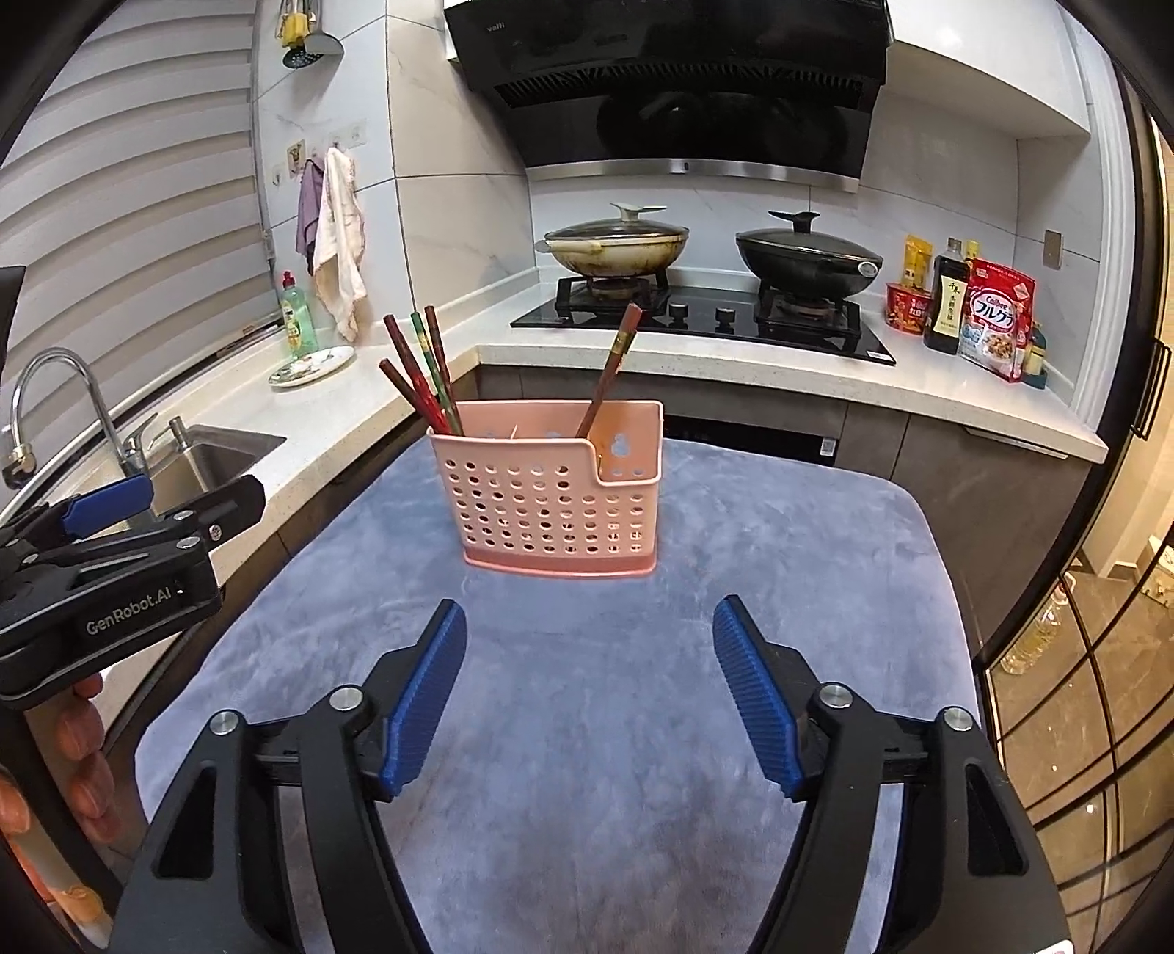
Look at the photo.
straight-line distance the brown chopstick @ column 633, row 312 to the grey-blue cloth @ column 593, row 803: 34.5 centimeters
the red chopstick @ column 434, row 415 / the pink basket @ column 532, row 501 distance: 10.8 centimeters
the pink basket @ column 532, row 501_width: 17.7 centimeters
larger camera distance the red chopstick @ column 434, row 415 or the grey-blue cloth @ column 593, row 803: the red chopstick
